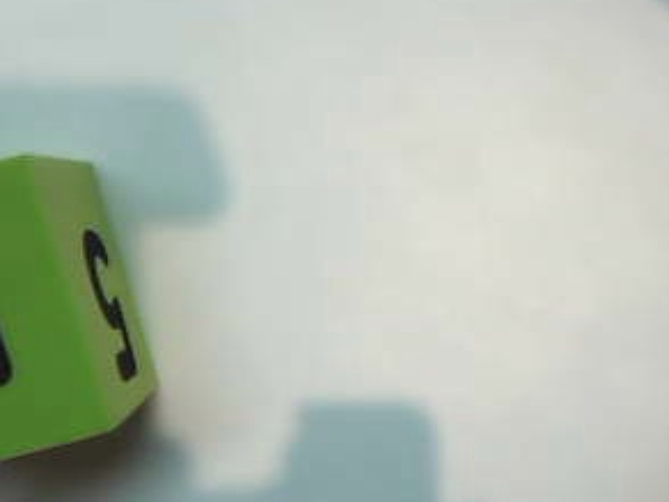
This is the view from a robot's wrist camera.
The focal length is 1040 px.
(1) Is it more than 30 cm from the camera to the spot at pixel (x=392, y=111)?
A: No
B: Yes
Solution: A
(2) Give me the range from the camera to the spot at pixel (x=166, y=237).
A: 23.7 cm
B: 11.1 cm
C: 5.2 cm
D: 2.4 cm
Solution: A
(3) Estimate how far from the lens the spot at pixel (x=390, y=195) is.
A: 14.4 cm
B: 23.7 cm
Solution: B
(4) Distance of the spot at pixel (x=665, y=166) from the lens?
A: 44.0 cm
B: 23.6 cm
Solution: B
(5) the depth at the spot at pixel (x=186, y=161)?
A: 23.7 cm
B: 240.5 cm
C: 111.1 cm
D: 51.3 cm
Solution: A
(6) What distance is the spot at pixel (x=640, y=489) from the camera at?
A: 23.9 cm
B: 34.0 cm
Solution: A
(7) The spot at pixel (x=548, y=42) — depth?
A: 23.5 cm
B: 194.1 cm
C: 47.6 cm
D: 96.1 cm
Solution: A
